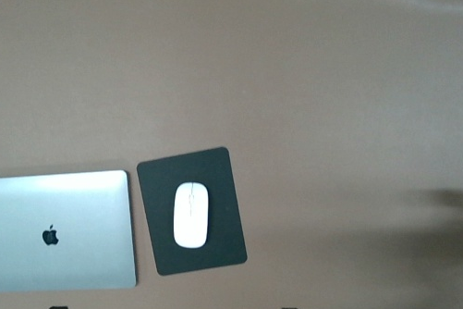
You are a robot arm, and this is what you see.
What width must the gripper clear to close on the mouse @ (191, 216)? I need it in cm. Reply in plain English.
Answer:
The breadth of the mouse @ (191, 216) is about 5.8 centimeters.
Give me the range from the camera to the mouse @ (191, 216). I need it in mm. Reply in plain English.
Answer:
Seen from the camera, the mouse @ (191, 216) lies at a depth of 613 millimeters.
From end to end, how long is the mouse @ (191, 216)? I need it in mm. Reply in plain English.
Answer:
The actual length of the mouse @ (191, 216) is close to 113 millimeters.
